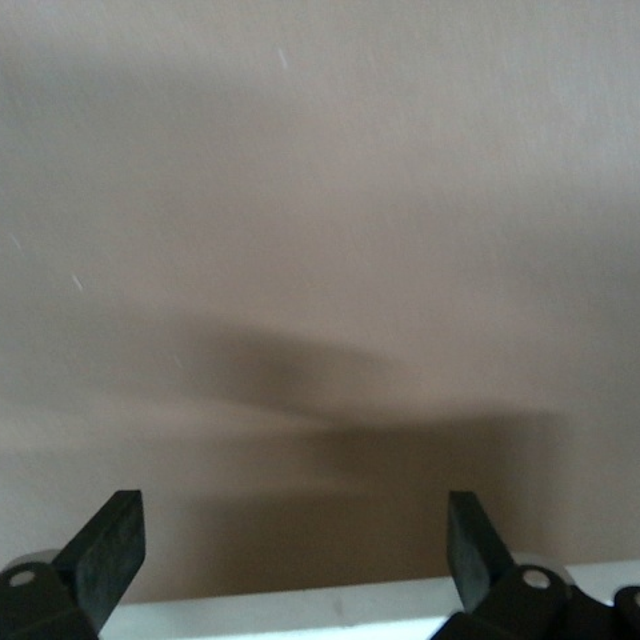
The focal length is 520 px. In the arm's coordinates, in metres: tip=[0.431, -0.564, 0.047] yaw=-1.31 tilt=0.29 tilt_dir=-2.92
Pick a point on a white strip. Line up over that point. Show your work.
White strip: pixel (298, 607)
Where the gripper would land: (304, 426)
Offset right in the image ≈ 0.001 m
Offset up in the image ≈ -0.023 m
Image right, in the arm's axes = (cos(yaw), sin(yaw)) = (cos(-1.31), sin(-1.31)) = (0.258, -0.966)
Image up, in the arm's axes = (-sin(yaw), cos(yaw)) = (0.966, 0.258)
Move = offset right × image right + offset up × image up = 0.001 × (0.258, -0.966) + (-0.023) × (0.966, 0.258) = (-0.022, -0.007) m
Target = tip + move = (0.431, -0.564) + (-0.022, -0.007) = (0.409, -0.571) m
Length of the move = √((-0.022)² + (-0.007)²) = 0.023 m
Lined up before the move (within 0.02 m)? 0.023 ≥ 0.02, so no
